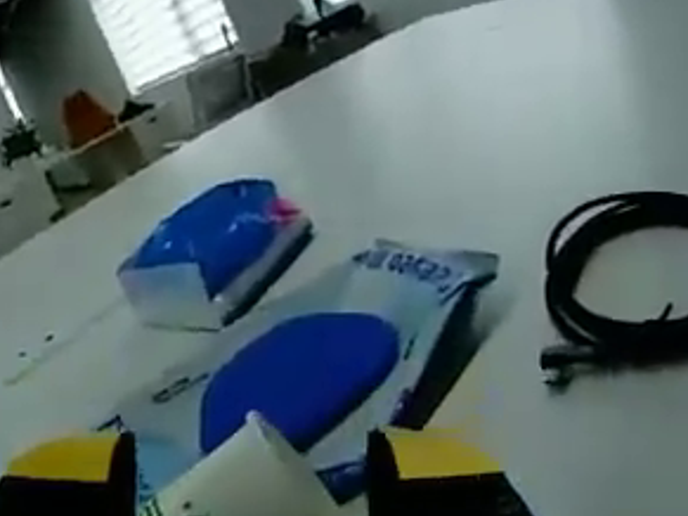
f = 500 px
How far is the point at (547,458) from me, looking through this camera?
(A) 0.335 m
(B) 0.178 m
B

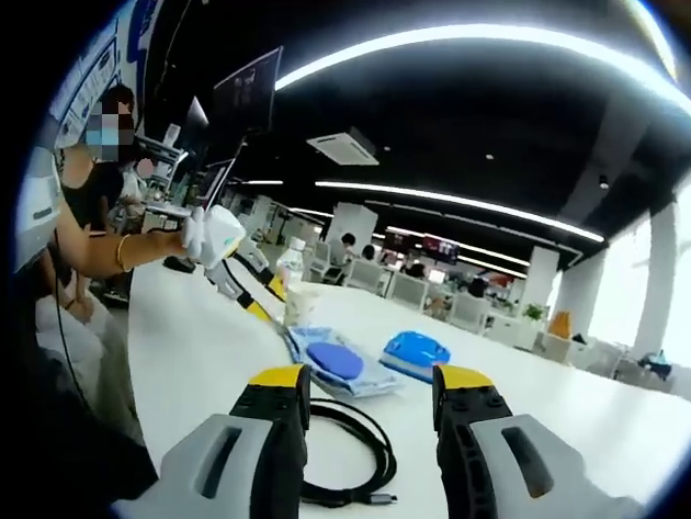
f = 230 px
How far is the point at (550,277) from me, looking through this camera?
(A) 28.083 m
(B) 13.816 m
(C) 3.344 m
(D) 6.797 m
C

